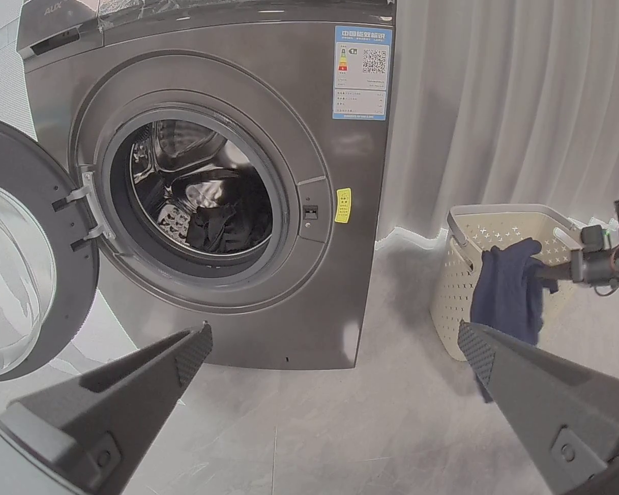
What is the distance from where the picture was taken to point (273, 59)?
0.836ft

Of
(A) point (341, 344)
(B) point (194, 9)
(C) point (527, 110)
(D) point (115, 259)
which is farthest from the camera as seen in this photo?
(C) point (527, 110)

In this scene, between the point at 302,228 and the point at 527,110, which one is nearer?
the point at 302,228

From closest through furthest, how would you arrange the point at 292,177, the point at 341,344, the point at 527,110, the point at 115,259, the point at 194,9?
the point at 194,9, the point at 292,177, the point at 115,259, the point at 341,344, the point at 527,110

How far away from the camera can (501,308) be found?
0.42m

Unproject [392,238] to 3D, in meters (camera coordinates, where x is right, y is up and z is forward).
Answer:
(0.366, 0.034, 1.135)

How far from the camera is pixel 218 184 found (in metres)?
0.69

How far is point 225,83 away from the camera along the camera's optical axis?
279mm

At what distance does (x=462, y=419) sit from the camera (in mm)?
528

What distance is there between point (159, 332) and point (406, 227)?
39.36 inches

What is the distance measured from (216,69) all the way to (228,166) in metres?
0.39

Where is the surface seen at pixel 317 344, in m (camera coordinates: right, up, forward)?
(0.015, -0.215, 0.583)

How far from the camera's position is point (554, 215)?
23.00 inches

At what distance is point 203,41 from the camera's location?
0.793 feet

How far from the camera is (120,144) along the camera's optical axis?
13.09 inches

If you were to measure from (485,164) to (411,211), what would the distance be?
14.44 inches

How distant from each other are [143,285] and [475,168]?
3.711 feet

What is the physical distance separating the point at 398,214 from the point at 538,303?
0.74 meters

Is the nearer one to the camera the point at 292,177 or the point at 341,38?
the point at 341,38

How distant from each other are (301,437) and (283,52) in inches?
28.00

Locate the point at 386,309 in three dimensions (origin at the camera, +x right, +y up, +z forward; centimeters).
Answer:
(24.3, -20.2, 82.9)

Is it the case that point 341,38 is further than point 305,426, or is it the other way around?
point 305,426

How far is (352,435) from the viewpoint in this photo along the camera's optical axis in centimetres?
54.0
